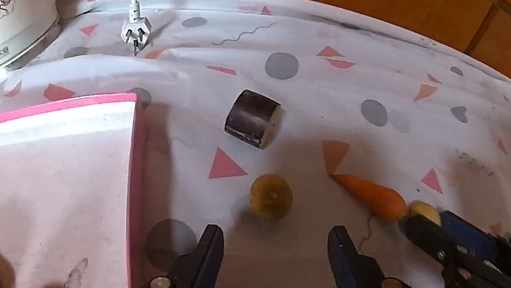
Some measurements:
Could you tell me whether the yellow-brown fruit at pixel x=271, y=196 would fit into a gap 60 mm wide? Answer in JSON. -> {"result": true}
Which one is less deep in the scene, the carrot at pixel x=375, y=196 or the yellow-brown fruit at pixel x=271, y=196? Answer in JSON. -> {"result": "yellow-brown fruit"}
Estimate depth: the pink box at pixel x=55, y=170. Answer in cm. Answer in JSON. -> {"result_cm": 14.4}
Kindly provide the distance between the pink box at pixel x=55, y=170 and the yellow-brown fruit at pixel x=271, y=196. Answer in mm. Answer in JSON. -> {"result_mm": 151}
